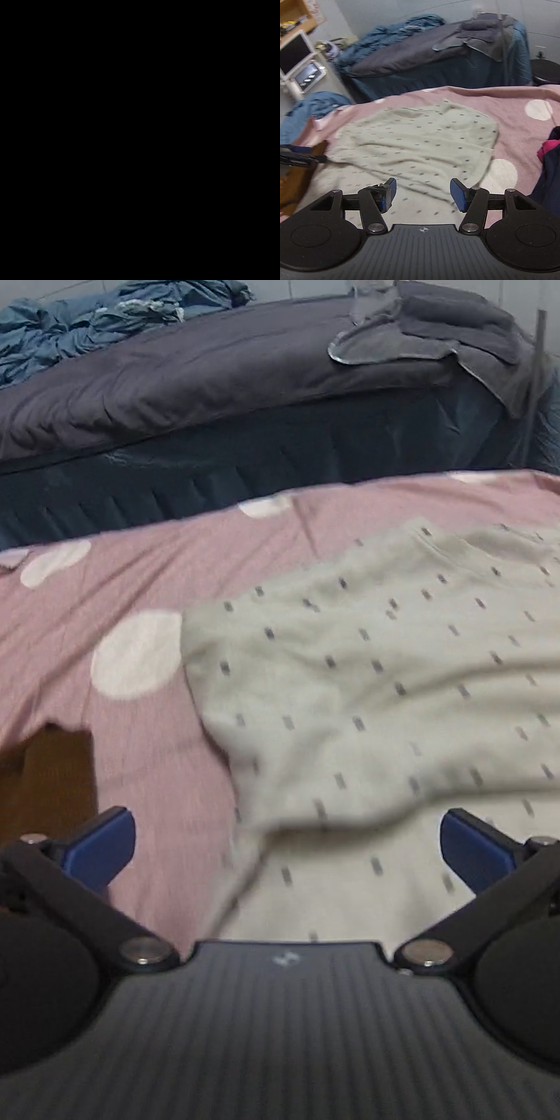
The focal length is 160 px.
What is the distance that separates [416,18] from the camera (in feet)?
3.754

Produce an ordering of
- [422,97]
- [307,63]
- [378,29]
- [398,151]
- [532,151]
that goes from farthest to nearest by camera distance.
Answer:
[378,29] → [307,63] → [422,97] → [398,151] → [532,151]

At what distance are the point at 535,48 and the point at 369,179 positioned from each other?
4.496ft

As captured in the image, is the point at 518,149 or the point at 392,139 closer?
the point at 518,149

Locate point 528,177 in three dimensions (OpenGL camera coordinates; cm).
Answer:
(16.9, -5.9, -20.4)

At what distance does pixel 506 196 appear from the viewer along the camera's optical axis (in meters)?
0.076

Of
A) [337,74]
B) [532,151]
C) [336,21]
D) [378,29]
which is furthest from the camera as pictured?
[336,21]

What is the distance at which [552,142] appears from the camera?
0.570 feet

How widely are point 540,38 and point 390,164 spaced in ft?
4.314

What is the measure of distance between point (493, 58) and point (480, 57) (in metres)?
0.056

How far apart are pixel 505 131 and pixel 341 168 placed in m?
0.383

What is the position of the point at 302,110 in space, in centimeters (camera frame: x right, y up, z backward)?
(-64.3, 16.1, -69.5)

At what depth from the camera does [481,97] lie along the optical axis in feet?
1.153

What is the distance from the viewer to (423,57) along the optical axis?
2.469 feet

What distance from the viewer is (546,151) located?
0.579ft

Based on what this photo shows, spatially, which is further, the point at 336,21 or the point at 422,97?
the point at 336,21

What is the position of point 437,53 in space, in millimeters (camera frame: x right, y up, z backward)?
(81, 406, -676)

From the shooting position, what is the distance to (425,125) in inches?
13.79

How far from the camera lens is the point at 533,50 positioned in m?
0.859

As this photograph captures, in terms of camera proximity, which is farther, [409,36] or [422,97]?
[409,36]

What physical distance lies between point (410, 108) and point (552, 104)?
0.349m

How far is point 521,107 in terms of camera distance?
0.290m

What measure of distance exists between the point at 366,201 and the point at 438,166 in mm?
212
